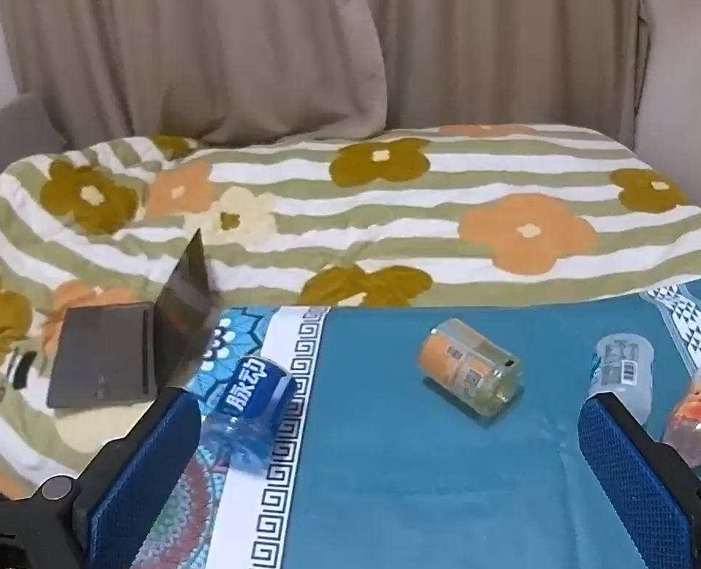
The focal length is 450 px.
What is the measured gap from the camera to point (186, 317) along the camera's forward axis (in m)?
0.83

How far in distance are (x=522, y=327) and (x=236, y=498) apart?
0.33 m

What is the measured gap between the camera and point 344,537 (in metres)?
0.31

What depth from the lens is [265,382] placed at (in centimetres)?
37.0

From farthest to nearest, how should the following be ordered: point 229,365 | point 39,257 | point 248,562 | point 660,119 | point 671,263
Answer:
point 660,119 → point 39,257 → point 671,263 → point 229,365 → point 248,562

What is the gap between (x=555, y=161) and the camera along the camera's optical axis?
107.1 cm

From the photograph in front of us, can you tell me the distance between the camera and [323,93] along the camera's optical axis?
131.6 centimetres

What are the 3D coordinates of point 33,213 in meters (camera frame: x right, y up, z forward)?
(-0.819, 0.166, 0.937)

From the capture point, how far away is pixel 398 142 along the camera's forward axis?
3.930ft

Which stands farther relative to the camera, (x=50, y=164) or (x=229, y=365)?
(x=50, y=164)

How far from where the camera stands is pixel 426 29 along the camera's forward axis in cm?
123.5

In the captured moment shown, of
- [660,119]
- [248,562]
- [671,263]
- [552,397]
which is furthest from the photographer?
[660,119]

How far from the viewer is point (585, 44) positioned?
3.939ft

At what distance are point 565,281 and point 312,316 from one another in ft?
1.61

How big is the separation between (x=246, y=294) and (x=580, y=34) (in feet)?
4.32

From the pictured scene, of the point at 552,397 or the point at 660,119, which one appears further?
the point at 660,119

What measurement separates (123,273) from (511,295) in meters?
0.83

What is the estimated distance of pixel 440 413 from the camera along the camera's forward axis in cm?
38.9

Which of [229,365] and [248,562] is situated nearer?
[248,562]

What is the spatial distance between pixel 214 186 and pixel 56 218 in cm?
44.8

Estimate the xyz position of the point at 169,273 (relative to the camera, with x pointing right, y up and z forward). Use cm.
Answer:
(-39.8, 2.0, 93.3)

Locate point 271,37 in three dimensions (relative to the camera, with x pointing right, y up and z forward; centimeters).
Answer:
(-25.7, 75.1, 122.5)

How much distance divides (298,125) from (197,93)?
1.272 ft
